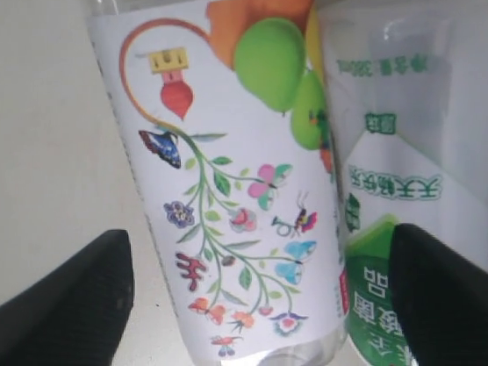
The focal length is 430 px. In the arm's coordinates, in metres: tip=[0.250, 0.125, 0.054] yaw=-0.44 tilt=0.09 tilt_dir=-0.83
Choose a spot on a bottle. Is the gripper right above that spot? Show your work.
Bottle: at (203, 30)
Where the gripper would land: (260, 251)
Error right in the image: about -0.016 m
Error up in the image: about 0.061 m
Image right, in the arm's axes = (cos(yaw), sin(yaw)) = (cos(-0.44), sin(-0.44)) = (0.905, -0.426)
Image up, in the arm's axes = (-sin(yaw), cos(yaw)) = (0.426, 0.905)
Move = error right * image right + error up * image up = -0.016 * (0.905, -0.426) + 0.061 * (0.426, 0.905) = (0.012, 0.062) m
New position = tip + move = (0.250, 0.125) + (0.012, 0.062) = (0.262, 0.187) m
Distance to move = sqrt(0.012^2 + 0.062^2) = 0.063 m
Lined up (within 0.02 m)? 0.063 >= 0.02, so no
